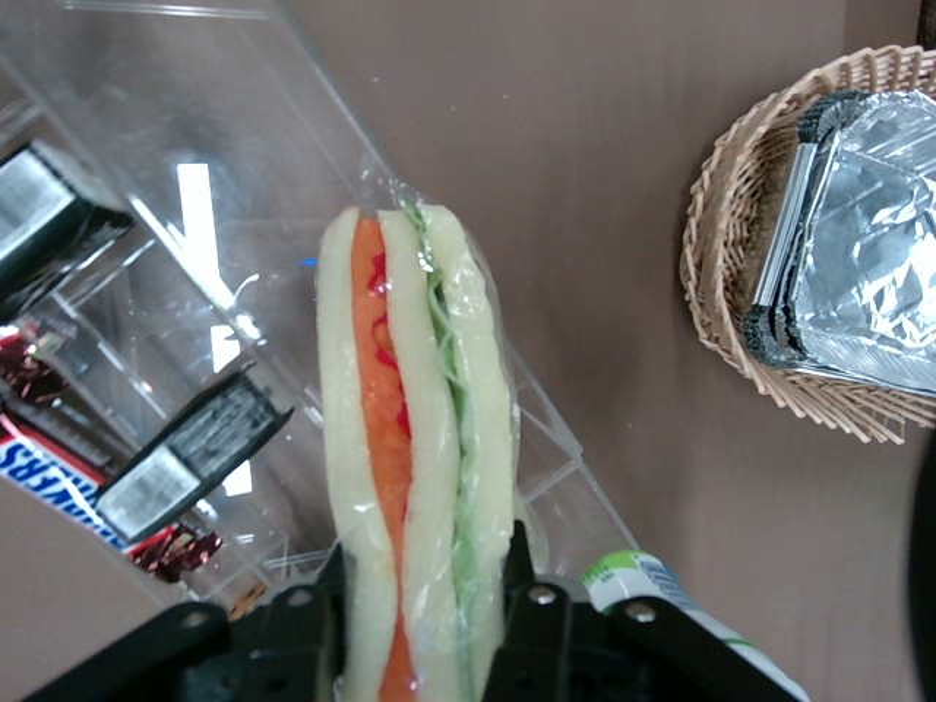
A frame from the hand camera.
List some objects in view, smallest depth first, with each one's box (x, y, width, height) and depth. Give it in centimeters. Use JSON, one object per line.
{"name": "white green tube", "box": [582, 550, 227, 152], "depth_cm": 22.9}
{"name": "clear plastic container", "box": [0, 0, 635, 605], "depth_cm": 31.5}
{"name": "wicker basket", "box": [680, 47, 256, 396], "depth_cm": 33.8}
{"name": "silver foil packet", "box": [756, 92, 180, 301], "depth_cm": 35.6}

